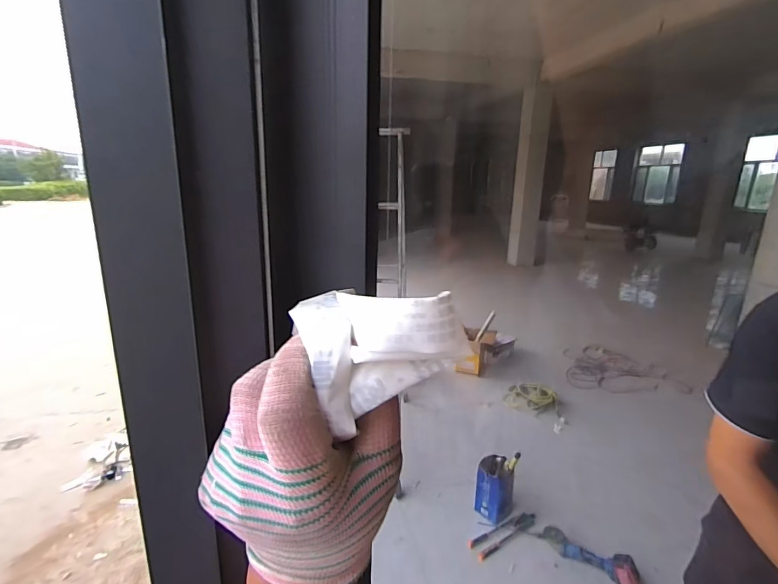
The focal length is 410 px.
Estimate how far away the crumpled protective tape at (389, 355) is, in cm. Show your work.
Edge pixels: (311, 377), (462, 325)
Real size ≈ 7.5 cm
Size in pixels = √((462 - 311)² + (377 - 325)²) = 160 px
Depth = focal length × real size / size in pixels = 410 × 7.5 / 160 = 19.2 cm
